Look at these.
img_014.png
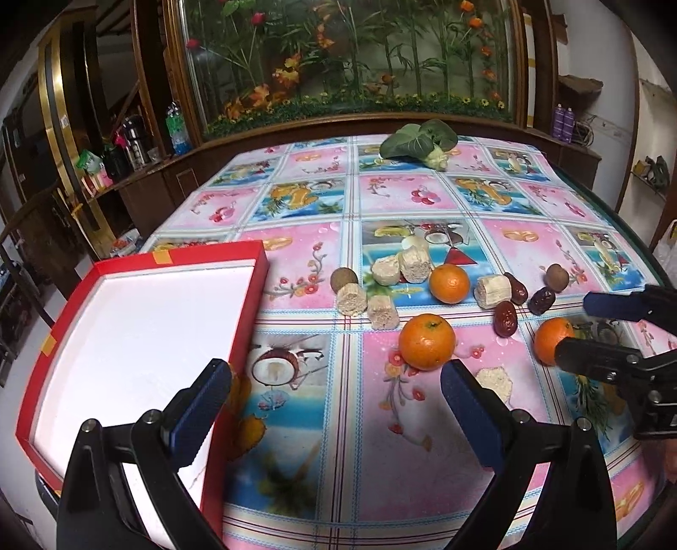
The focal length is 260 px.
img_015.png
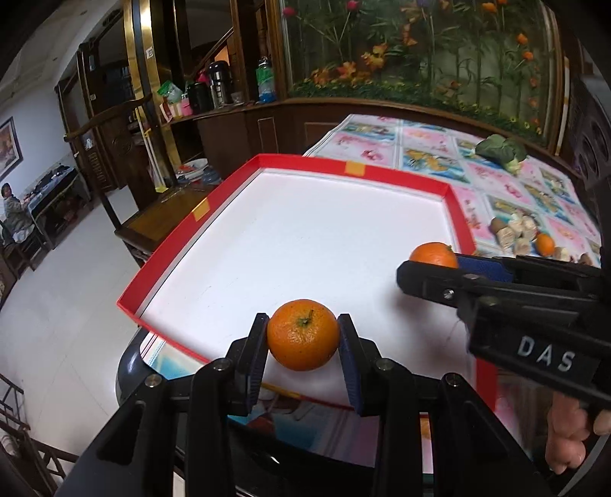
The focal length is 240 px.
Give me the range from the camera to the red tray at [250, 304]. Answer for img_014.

Its depth is about 18.3 cm.

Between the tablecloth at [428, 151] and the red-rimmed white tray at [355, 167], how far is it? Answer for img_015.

The distance is about 26.0 cm.

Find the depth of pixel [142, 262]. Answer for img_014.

Around 23.6 cm.

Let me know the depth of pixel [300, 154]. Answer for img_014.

About 49.1 cm.

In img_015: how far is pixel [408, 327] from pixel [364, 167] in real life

Best guess: 20.1 cm.

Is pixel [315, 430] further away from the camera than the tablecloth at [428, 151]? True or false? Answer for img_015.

false

